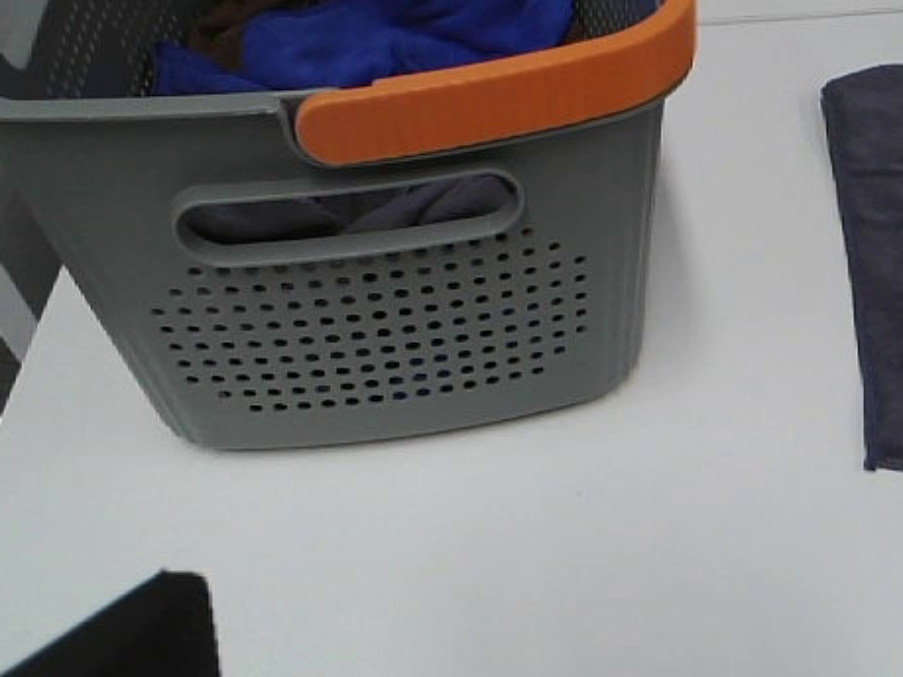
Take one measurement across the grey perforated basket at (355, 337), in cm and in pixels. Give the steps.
Real size ≈ 22.9 cm
Edges: (16, 182), (647, 241)
Size in the image = √((647 - 16)² + (241 - 182)²) = 634 px
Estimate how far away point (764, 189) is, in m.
0.578
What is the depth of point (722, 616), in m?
0.393
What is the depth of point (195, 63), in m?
0.536
